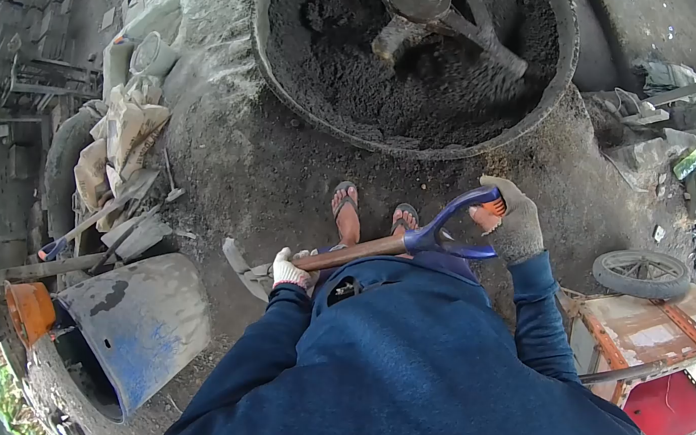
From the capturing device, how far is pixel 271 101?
1.382 meters

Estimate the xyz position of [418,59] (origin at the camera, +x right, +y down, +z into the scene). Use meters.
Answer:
(0.336, -0.786, 1.373)

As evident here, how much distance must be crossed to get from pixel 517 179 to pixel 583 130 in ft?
1.551

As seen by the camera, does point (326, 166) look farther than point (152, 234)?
No

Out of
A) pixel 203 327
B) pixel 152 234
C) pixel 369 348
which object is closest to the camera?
pixel 369 348

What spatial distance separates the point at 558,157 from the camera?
1.155 m

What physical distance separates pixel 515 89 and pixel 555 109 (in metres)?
0.239

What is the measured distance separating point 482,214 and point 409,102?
1136mm

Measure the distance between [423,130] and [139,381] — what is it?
1633 millimetres

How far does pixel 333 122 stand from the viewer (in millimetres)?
1287

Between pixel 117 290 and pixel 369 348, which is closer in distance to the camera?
pixel 369 348

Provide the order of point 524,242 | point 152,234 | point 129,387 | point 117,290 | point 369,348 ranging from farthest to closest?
point 152,234 > point 117,290 > point 129,387 > point 524,242 > point 369,348

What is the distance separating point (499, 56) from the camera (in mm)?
1134

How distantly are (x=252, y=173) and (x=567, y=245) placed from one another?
4.997ft

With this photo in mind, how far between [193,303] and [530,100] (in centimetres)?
182.2

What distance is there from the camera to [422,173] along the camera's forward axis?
1.280 metres

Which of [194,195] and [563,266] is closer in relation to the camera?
[563,266]

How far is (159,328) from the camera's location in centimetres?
106.5

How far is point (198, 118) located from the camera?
58.57 inches

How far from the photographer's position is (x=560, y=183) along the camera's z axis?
45.60 inches

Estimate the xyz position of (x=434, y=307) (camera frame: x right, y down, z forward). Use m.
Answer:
(0.101, 0.106, 0.345)

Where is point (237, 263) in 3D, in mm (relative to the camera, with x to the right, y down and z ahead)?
(-318, 129, 844)

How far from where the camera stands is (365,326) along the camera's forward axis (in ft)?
0.966
